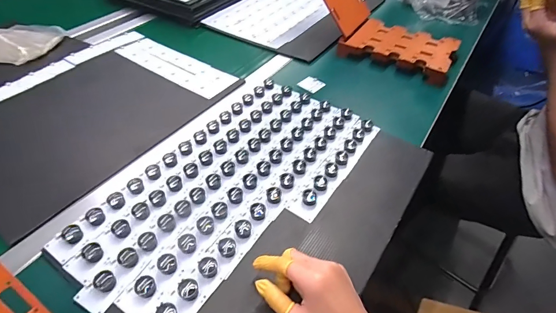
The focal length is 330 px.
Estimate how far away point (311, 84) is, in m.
0.720
